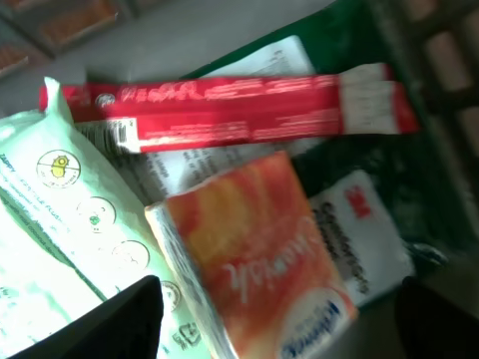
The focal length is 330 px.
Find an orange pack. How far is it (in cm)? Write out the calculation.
Pixel: (253, 248)
Opposite edges: (187, 301), (321, 240)
Size in the image = √((321 - 187)² + (301 - 240)²) = 147 px
Physical size ≈ 5.1 cm
Distance = focal length × physical size / size in the image = 330 × 5.1 / 147 = 11.4 cm
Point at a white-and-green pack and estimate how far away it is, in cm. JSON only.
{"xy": [45, 219], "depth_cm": 10.9}
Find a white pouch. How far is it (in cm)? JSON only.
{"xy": [105, 214], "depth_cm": 11.1}
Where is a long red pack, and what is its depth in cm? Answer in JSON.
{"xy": [235, 105], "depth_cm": 12.9}
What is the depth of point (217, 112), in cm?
12.8
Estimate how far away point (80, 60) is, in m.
0.13
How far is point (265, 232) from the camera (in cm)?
10.8
